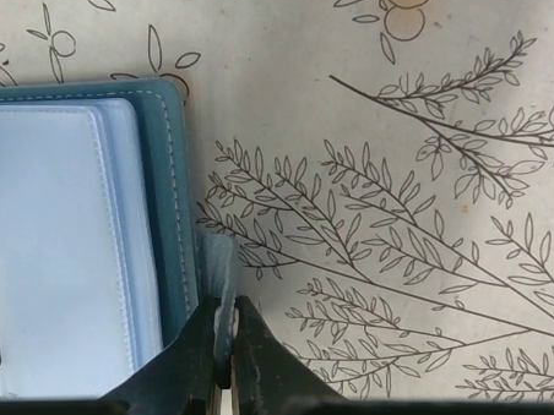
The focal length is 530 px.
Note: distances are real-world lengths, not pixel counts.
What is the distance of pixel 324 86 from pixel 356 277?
0.050m

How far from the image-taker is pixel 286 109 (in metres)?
0.134

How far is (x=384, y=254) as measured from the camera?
140 mm

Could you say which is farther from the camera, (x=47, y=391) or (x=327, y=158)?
(x=47, y=391)

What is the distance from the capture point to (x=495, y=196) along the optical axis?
0.435 feet

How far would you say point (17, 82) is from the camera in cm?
14.1

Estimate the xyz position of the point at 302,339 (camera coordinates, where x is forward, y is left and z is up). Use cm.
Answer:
(15.0, -0.7, -3.8)

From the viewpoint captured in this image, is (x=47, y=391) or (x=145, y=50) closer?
(x=145, y=50)

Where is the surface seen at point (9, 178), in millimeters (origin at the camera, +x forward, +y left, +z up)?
(137, 72, 8)

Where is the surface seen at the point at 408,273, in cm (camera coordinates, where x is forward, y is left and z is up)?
(14.1, -3.4, -1.7)

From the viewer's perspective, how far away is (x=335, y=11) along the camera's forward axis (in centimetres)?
12.6

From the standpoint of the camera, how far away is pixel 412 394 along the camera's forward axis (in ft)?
0.492

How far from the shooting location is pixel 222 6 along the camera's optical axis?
129 millimetres

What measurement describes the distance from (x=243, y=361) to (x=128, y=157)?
5.9 centimetres

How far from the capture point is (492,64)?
12.5 centimetres

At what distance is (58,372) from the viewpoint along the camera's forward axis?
15.6 centimetres

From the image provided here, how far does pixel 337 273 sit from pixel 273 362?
54mm

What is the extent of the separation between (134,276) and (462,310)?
8.7 cm

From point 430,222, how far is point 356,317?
3.3 centimetres
